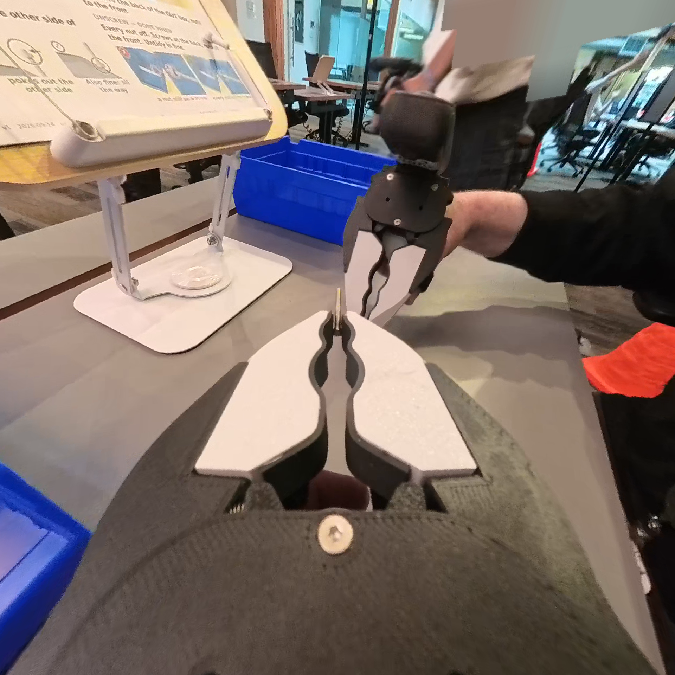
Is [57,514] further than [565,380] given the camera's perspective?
No

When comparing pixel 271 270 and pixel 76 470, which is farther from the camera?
pixel 271 270

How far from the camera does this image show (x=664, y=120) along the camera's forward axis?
330.6 cm

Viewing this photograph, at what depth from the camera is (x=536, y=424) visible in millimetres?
268

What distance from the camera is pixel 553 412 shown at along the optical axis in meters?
0.28

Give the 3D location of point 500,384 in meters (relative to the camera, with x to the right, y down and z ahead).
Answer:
(0.172, 0.049, 0.299)

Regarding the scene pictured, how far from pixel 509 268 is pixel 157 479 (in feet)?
1.87

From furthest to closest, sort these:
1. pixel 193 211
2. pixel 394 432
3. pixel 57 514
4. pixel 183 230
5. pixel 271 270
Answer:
pixel 193 211, pixel 183 230, pixel 271 270, pixel 57 514, pixel 394 432

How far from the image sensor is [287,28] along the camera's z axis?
4.80 m

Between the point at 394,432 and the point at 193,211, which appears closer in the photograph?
the point at 394,432

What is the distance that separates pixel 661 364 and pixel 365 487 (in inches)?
59.02

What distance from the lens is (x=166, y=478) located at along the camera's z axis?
61 millimetres

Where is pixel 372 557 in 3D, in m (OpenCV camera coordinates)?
(0.006, 0.036, 0.046)

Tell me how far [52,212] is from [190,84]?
251.1 cm

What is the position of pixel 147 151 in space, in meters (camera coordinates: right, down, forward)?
(-0.142, -0.139, 0.213)

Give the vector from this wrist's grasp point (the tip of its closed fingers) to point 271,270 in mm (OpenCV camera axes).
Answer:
(-93, -85, 260)

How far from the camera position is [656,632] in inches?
7.26

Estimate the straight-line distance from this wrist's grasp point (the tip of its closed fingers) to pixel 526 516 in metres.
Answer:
0.10

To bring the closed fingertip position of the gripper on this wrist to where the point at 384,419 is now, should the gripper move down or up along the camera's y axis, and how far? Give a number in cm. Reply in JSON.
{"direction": "down", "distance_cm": 3.2}

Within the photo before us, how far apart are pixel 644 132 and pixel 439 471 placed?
5290 millimetres

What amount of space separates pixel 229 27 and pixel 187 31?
0.07 meters

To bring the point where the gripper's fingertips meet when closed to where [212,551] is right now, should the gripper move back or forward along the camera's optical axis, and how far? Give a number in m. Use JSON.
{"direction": "back", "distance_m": 0.096}

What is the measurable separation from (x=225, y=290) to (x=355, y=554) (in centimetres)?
35.6

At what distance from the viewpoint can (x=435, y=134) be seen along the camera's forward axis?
170 mm

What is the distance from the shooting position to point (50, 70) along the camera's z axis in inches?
7.26

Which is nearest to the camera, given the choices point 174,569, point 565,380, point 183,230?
point 174,569

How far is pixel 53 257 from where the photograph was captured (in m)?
0.38
